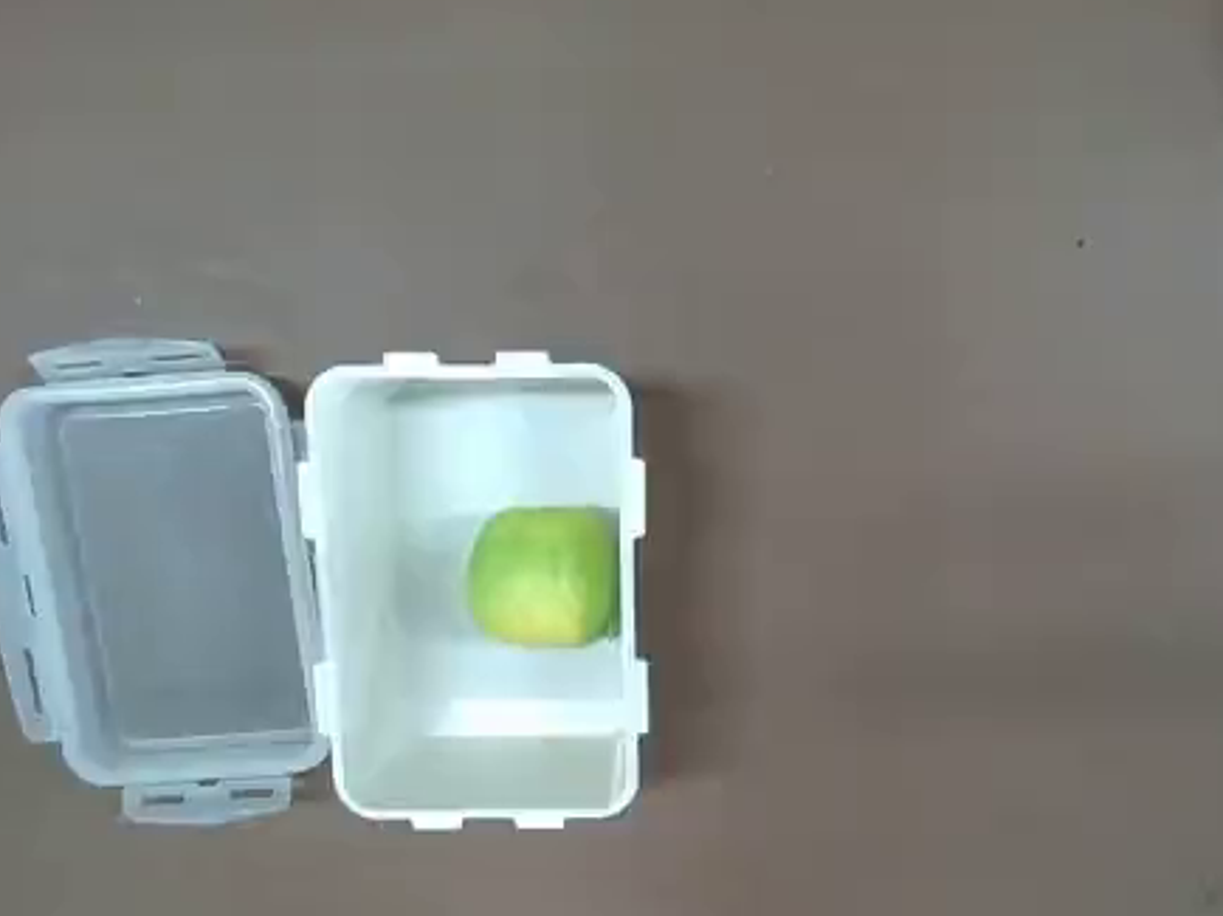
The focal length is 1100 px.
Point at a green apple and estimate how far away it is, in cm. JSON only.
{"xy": [545, 573], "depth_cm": 53.2}
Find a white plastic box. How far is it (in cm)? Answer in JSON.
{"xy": [474, 776], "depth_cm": 58.2}
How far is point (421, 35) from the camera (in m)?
0.560
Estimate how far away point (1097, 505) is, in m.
0.615
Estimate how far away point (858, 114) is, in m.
0.571
